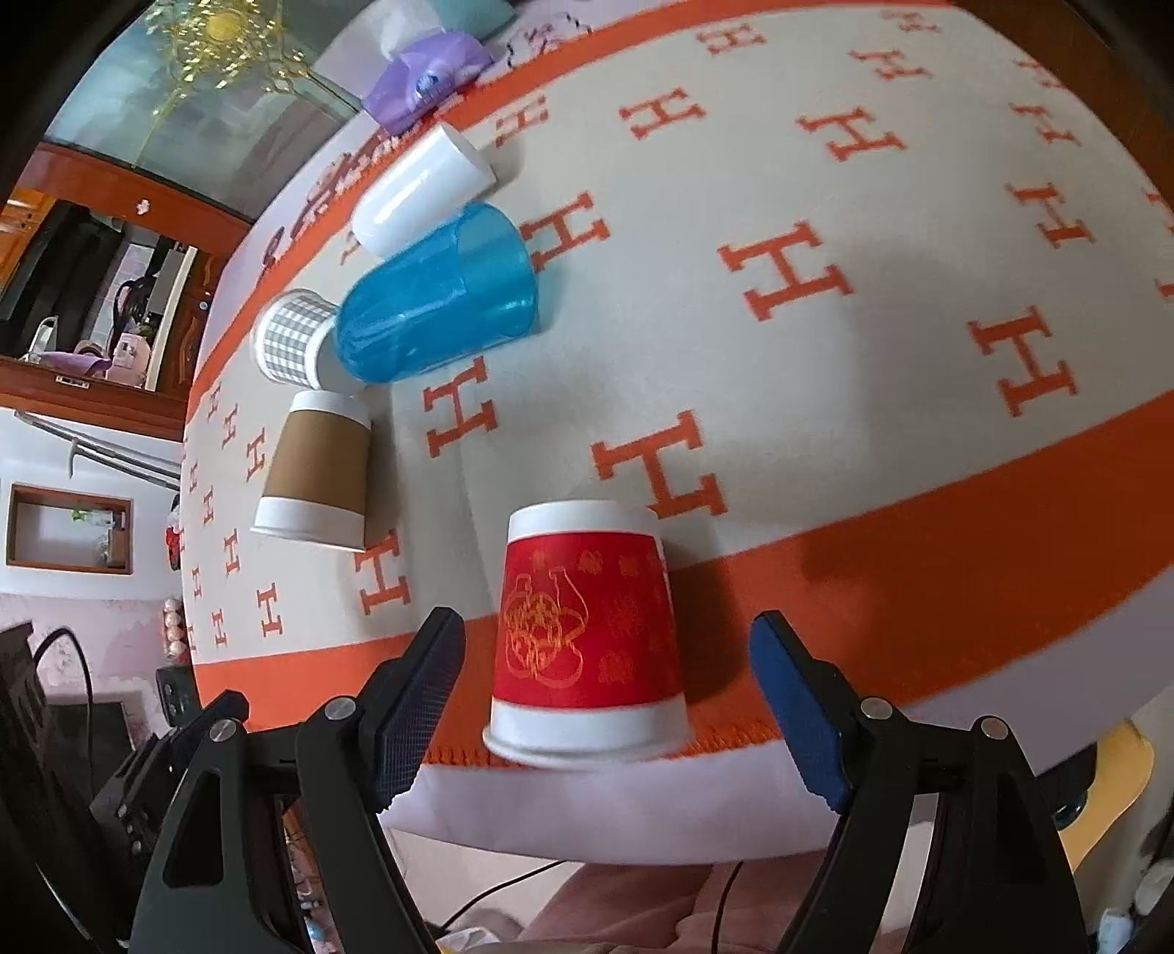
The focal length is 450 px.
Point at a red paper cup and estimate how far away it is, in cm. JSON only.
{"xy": [588, 639], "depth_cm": 11.9}
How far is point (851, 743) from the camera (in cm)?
6.5
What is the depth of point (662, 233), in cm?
18.8
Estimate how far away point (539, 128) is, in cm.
23.5
